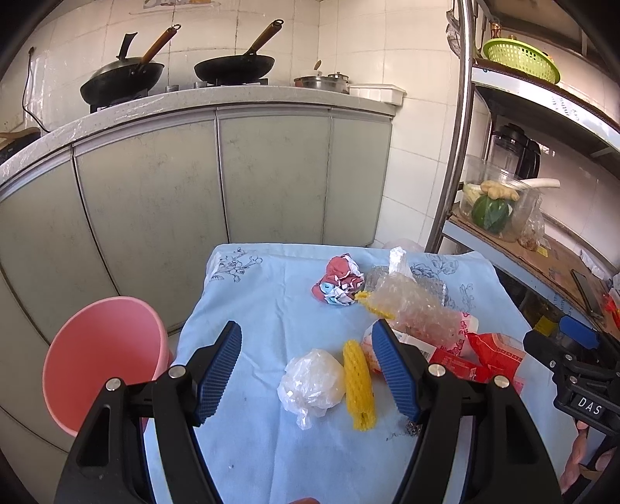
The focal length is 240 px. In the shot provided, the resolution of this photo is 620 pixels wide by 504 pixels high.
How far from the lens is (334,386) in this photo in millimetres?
175

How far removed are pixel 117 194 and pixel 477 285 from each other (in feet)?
2.644

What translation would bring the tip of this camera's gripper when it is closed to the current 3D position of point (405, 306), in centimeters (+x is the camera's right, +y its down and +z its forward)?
(8.0, 0.1, 5.3)

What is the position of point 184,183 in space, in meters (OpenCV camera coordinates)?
(-0.328, -0.209, 0.549)

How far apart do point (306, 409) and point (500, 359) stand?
0.650 ft

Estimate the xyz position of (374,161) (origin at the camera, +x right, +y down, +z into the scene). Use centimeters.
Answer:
(29.3, -44.6, 96.2)

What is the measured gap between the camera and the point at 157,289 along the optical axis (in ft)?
2.085

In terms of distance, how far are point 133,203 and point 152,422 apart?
0.536 m

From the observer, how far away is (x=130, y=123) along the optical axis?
0.372 meters

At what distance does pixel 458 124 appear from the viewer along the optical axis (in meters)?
0.389

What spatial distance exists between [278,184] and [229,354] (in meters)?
0.708

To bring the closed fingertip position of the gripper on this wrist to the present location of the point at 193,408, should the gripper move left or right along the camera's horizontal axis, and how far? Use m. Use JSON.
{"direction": "left", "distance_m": 0.036}

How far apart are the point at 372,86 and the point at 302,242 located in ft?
2.451

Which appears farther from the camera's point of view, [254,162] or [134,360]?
[254,162]

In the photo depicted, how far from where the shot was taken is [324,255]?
1.264 feet

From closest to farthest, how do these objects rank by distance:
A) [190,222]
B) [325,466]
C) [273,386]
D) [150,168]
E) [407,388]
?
[407,388], [325,466], [273,386], [150,168], [190,222]

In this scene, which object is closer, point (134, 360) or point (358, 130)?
point (134, 360)

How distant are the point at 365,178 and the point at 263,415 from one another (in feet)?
3.246

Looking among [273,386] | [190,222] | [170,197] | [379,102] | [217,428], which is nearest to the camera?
[217,428]

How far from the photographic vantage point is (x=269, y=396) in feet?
0.675

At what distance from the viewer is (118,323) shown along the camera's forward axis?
279mm

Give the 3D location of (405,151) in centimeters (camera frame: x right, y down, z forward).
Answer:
(43.1, -49.6, 92.0)

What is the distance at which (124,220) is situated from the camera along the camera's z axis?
1.569ft

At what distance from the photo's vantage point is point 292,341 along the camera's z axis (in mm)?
263

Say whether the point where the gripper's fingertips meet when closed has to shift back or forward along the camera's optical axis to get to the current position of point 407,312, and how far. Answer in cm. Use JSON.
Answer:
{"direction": "forward", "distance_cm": 5.3}

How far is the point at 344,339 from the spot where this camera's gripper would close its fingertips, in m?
0.154

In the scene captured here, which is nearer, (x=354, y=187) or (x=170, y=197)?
(x=170, y=197)
